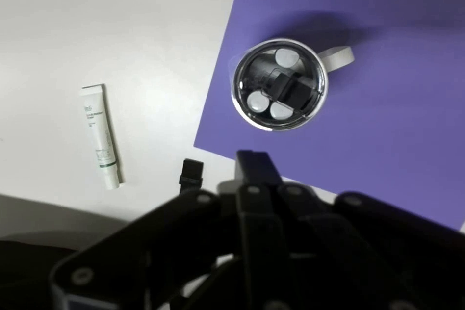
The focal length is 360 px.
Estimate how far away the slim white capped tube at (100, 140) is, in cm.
49.5
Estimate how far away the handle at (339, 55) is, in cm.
33.7
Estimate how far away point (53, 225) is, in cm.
56.7
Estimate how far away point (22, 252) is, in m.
0.56
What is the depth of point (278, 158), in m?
0.45
